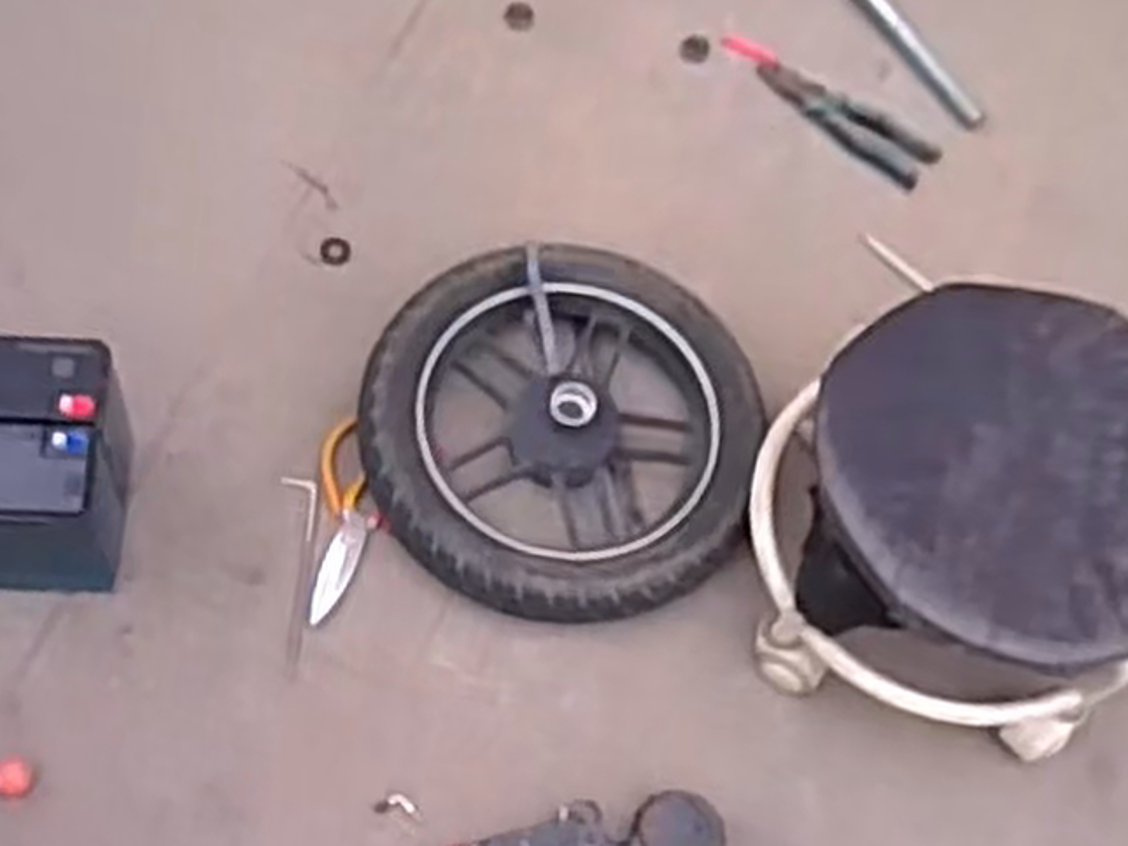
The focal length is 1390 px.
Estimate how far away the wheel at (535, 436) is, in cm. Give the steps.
Edge pixels: (352, 424), (767, 424)
Physical size parallel to the image plane: about 35.9 cm
Apparent size = 767 - 352 = 415 px
Distance from the camera = focal length * physical size / apparent size = 1390 * 35.9 / 415 = 120.2 cm
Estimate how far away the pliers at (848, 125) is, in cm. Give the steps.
Edge pixels: (758, 63), (922, 174)
Physical size parallel to the image plane: about 19.4 cm
Apparent size = sqrt((922 - 758)^2 + (174 - 63)^2) = 198 px
Distance from the camera = focal length * physical size / apparent size = 1390 * 19.4 / 198 = 136.2 cm
